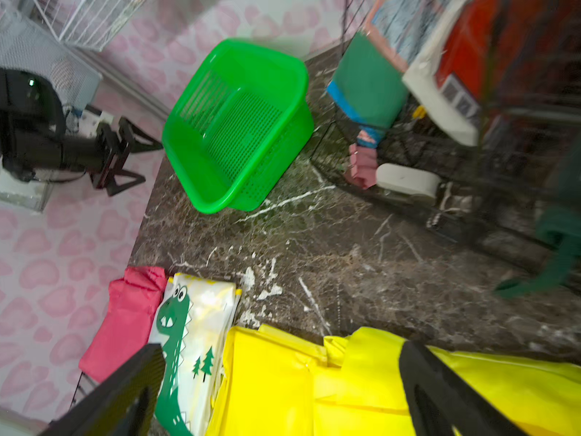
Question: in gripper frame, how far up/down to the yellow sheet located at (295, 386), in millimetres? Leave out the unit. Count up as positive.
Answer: -218

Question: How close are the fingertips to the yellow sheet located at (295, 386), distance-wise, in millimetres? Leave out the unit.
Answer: 249

